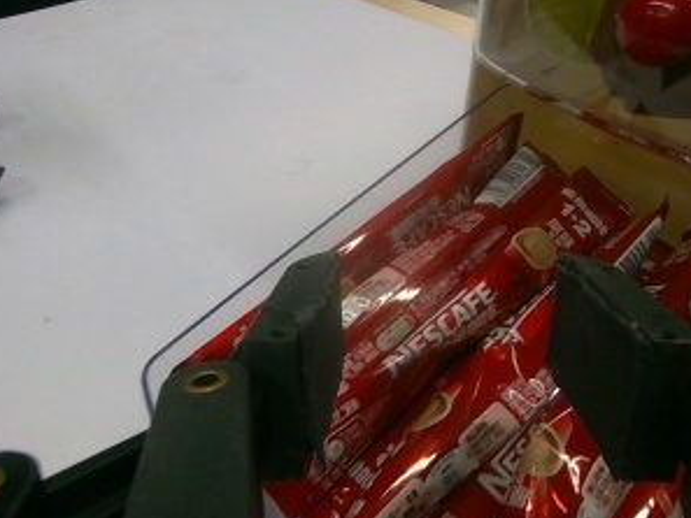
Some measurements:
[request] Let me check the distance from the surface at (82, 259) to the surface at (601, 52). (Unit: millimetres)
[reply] approx. 235 millimetres
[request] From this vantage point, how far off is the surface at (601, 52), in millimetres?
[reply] approx. 129 millimetres
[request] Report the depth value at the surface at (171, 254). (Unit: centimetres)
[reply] approx. 25.2 centimetres
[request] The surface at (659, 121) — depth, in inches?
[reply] approx. 4.9 inches
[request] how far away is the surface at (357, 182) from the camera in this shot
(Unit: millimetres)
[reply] approx. 285 millimetres
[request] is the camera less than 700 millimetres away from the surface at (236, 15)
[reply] yes
